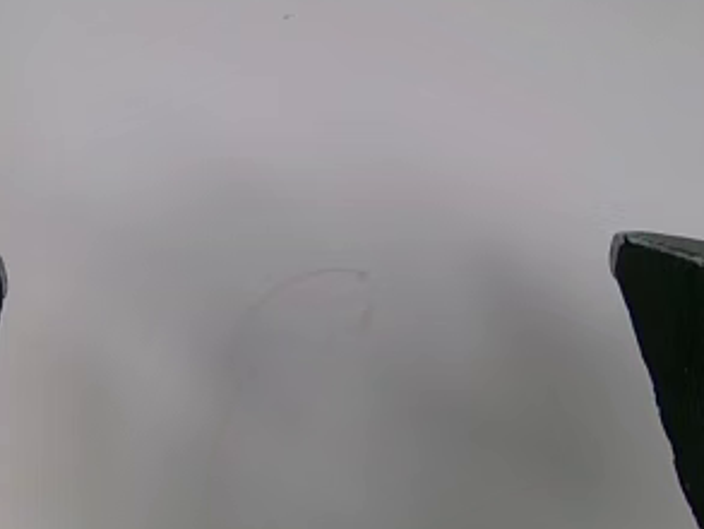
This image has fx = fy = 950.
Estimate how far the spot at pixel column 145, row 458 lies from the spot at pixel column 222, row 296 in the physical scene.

Straight line: 4 cm.

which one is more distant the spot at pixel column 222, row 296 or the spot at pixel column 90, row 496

The spot at pixel column 222, row 296 is further away.

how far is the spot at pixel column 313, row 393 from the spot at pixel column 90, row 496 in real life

4 cm or so.

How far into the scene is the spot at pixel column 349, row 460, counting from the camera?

Somewhere near 16 cm.

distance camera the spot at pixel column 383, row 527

Depth: 16 cm.

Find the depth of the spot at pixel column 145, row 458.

16 cm or so.

